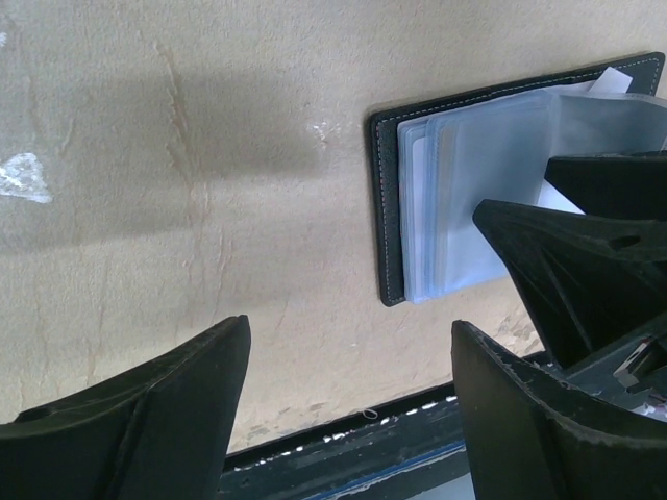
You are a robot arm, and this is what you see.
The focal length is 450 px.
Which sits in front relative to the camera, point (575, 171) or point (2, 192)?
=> point (2, 192)
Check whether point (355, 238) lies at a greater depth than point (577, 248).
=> yes
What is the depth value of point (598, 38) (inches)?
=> around 8 inches
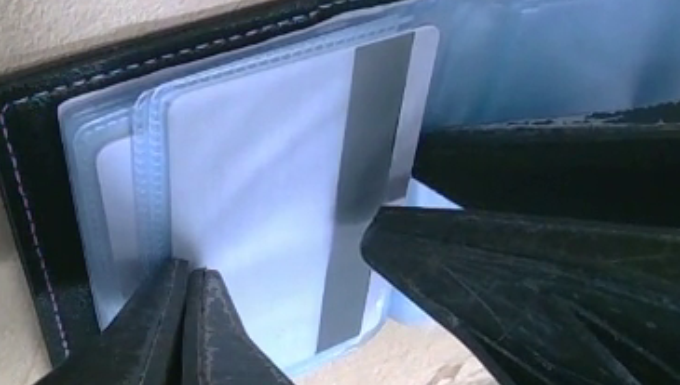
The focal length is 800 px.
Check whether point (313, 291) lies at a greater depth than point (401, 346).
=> no
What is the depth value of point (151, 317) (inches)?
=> around 4 inches
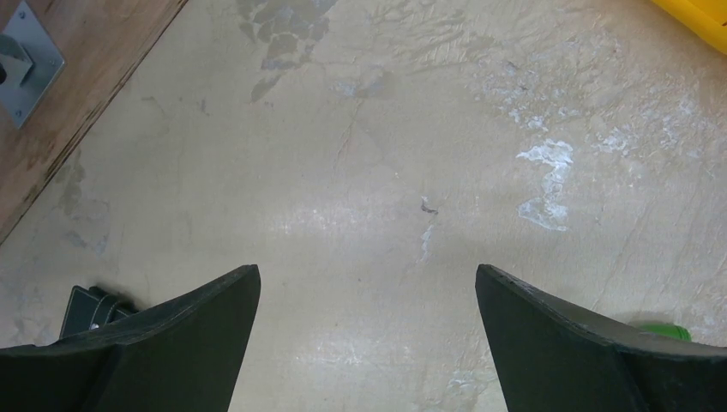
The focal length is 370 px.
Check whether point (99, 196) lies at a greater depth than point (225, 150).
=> yes
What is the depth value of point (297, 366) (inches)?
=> around 12 inches
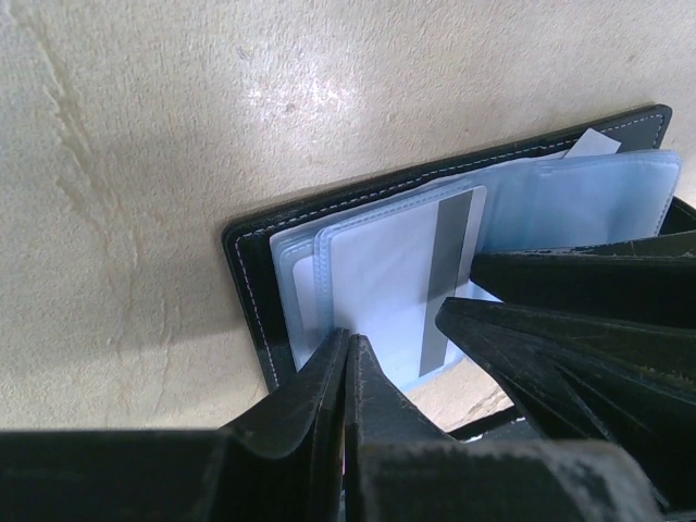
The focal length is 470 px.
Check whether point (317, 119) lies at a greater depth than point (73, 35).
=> yes
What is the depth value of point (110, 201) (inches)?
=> around 4 inches
